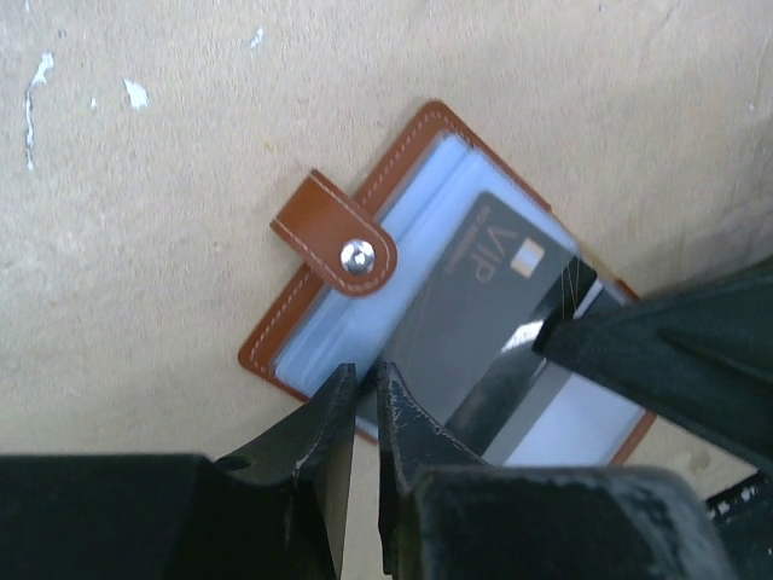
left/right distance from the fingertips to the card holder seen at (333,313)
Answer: Left: 10 mm.
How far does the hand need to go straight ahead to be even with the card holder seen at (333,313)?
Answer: 14 mm.
